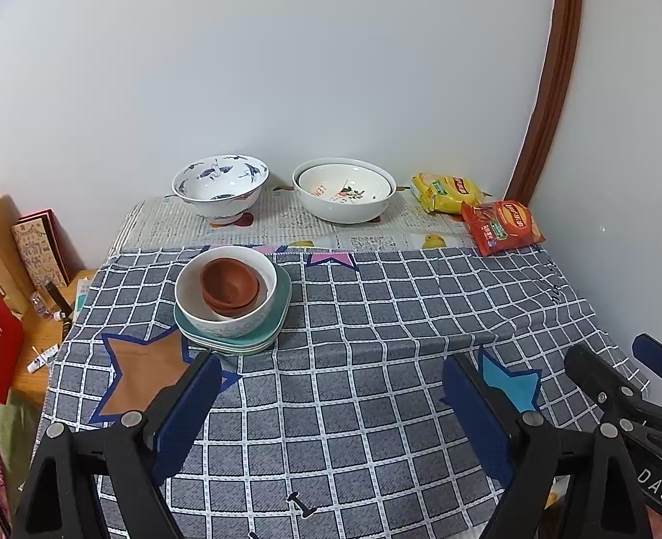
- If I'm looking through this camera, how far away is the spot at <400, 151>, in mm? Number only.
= 655
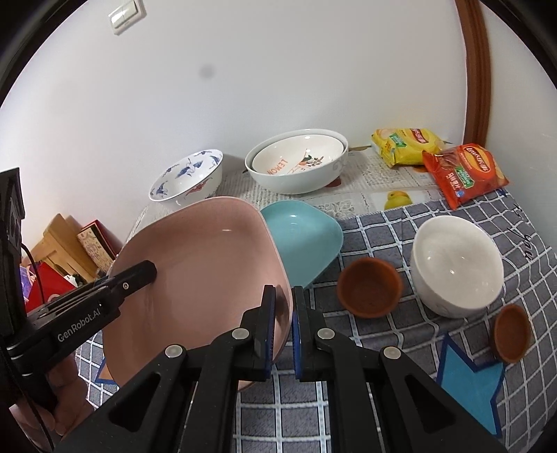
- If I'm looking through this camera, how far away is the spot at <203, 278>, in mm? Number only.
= 151
